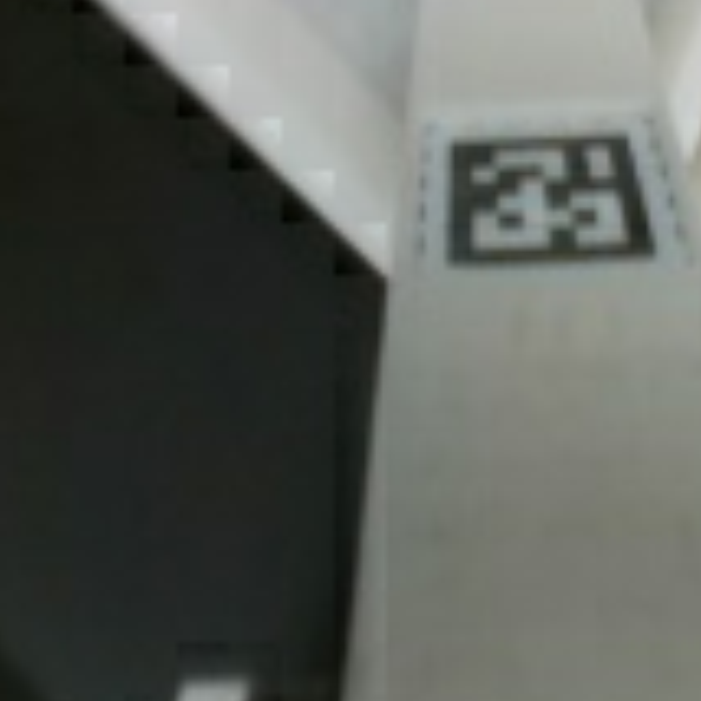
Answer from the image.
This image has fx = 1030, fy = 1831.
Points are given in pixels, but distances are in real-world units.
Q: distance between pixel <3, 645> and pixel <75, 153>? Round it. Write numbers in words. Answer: seven centimetres
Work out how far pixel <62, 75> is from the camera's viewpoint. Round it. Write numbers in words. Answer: twenty centimetres
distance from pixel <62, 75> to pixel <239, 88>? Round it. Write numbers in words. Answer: five centimetres
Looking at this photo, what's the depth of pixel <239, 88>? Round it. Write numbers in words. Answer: seventeen centimetres
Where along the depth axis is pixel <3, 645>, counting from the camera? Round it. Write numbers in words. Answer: twenty-four centimetres
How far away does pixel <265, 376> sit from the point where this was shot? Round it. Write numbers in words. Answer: twenty-one centimetres
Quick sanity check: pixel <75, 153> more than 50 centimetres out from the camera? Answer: no
